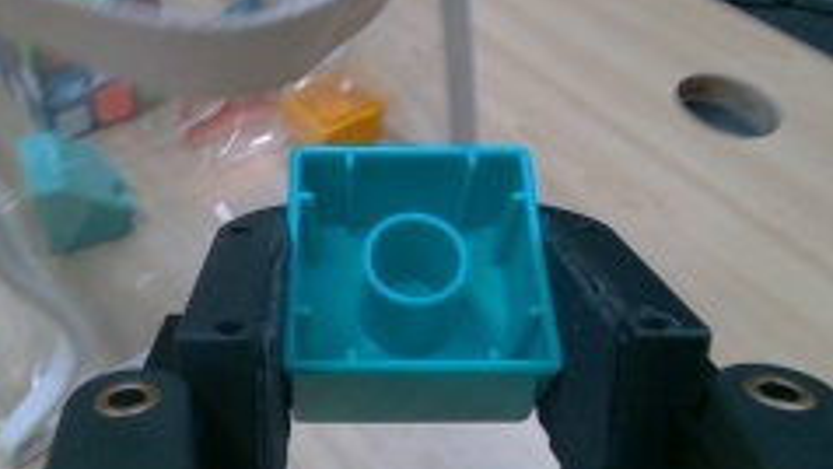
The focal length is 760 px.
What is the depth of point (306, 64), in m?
0.152
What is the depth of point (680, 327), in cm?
6.9
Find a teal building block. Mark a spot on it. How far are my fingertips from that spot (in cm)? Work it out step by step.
Where the fingertips would meet: pixel (405, 272), depth ≈ 11.2 cm
Teal building block: pixel (82, 201), depth ≈ 26.8 cm
Ahead = object depth - fingertip depth = 26.8 - 11.2 = 15.6 cm
Right of the fingertips ≈ -10.1 cm
Down from the fingertips ≈ -1.3 cm
Distance = sqrt(ahead^2 + right^2 + down^2) = sqrt(15.6^2 + (-10.1)^2 + (-1.3)^2) = 18.6 cm
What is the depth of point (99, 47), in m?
0.131
